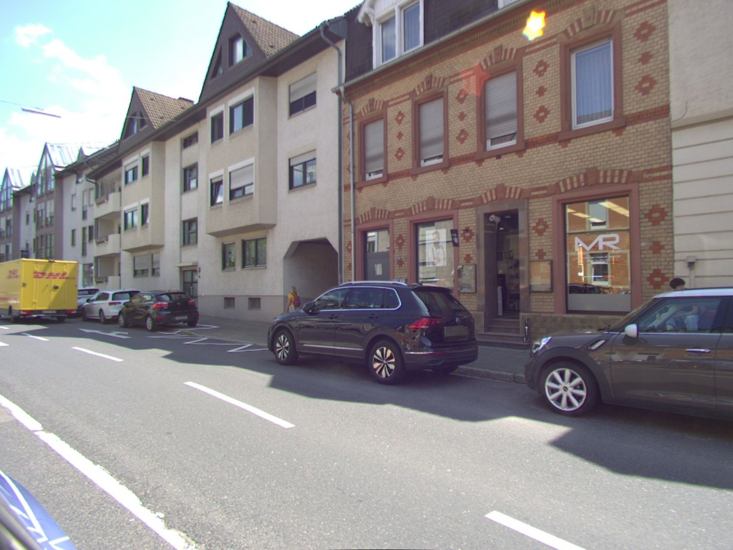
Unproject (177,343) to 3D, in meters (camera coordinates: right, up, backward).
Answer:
(-6.30, -2.22, -15.55)

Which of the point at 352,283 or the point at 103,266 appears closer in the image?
the point at 352,283

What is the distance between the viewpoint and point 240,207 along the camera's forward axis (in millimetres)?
18922

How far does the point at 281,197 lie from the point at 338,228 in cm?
396

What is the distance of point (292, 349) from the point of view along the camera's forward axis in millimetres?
8864

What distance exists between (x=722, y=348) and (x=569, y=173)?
20.3 ft

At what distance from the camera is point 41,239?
136ft

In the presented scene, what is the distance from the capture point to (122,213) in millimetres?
31401

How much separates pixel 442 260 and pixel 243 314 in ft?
34.5

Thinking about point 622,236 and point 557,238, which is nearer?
point 557,238

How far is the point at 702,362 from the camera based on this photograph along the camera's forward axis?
4.42 meters

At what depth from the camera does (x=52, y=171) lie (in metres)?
40.2

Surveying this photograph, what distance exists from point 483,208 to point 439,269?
2.11 meters

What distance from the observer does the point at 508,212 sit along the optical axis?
1085cm

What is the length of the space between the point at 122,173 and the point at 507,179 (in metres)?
28.9

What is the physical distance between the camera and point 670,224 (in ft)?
27.7

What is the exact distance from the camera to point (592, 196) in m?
9.52

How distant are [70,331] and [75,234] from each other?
21.6 meters

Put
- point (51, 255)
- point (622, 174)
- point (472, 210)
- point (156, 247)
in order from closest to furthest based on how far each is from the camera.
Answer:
point (622, 174), point (472, 210), point (156, 247), point (51, 255)

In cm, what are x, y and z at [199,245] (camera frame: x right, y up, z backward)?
(-823, 141, -2291)

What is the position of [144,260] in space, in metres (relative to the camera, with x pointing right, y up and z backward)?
(-13.31, 0.88, -28.09)

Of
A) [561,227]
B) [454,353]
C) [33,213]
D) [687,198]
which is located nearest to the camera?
[454,353]
